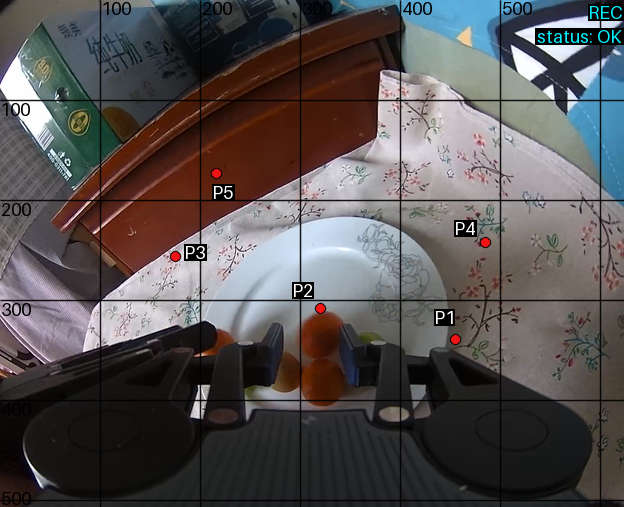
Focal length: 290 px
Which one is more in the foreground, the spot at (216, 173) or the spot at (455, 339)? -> It looks like the spot at (455, 339) is nearer.
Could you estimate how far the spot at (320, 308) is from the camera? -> 0.230 m or so.
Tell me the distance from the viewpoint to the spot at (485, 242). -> 0.200 m from the camera.
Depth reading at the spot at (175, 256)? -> 0.371 m, roughly.
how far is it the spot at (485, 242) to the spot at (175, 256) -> About 0.366 m apart.
